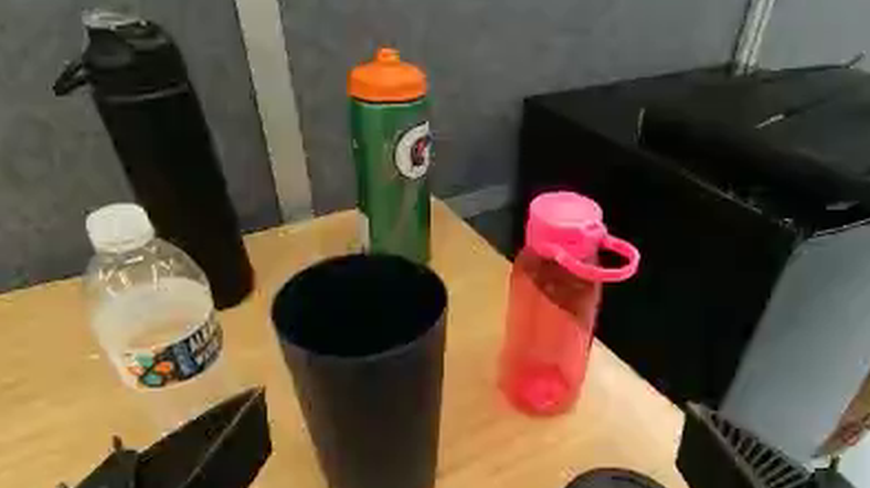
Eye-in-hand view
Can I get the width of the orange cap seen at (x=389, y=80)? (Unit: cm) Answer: 6.6
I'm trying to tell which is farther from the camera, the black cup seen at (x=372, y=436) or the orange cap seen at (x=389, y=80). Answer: orange cap
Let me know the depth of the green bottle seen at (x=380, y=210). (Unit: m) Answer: 0.508
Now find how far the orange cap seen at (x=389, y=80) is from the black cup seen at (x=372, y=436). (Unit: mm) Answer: 308
